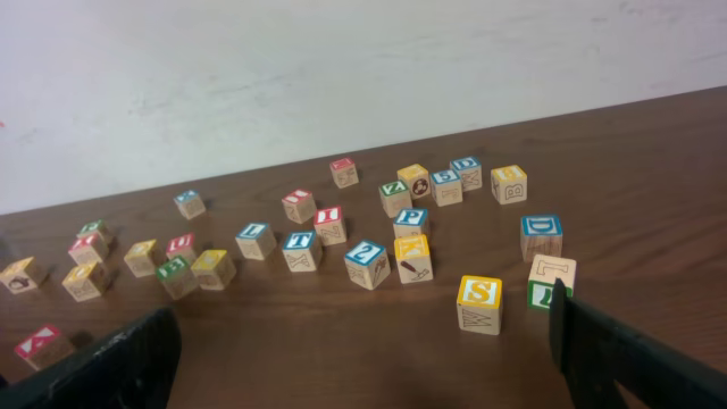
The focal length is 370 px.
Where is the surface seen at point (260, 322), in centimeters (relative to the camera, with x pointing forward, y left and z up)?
(33.7, 9.1, -10.9)

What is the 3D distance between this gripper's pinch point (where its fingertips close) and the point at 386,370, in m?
0.20

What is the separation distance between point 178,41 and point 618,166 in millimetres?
621

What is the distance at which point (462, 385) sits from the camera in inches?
9.72

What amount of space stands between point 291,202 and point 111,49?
1.300 feet

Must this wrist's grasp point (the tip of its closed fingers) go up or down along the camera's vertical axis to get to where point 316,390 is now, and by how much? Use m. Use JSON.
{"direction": "down", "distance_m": 0.102}

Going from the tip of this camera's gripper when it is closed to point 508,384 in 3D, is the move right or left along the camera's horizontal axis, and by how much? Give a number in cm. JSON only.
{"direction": "right", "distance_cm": 9.8}

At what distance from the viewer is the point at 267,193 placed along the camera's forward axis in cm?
56.2

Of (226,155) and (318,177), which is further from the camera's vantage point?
(226,155)

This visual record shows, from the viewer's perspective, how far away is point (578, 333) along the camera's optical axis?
3.35 inches

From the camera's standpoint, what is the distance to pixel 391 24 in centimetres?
52.4

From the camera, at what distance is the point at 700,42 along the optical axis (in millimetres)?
514

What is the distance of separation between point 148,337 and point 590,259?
1.114ft

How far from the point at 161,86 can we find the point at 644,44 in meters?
0.73

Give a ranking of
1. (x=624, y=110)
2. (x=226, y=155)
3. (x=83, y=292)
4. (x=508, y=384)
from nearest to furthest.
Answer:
(x=508, y=384) < (x=83, y=292) < (x=624, y=110) < (x=226, y=155)

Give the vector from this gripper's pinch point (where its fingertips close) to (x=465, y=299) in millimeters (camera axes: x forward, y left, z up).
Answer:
(174, -77, -35)

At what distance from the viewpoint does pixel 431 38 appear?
531 millimetres

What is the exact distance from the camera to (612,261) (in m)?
0.31

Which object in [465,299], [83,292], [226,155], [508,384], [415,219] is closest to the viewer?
[508,384]

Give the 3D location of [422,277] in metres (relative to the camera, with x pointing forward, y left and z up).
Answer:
(0.333, -0.056, -0.067)

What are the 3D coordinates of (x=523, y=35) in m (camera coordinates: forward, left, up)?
(0.522, -0.233, 0.239)

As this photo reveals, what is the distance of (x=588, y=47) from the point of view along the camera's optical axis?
0.53 meters

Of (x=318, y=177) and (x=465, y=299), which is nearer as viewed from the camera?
(x=465, y=299)

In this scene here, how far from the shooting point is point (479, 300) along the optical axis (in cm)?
26.6

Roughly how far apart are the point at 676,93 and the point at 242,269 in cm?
66.8

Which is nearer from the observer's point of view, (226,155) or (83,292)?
(83,292)

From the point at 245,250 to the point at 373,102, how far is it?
30.9cm
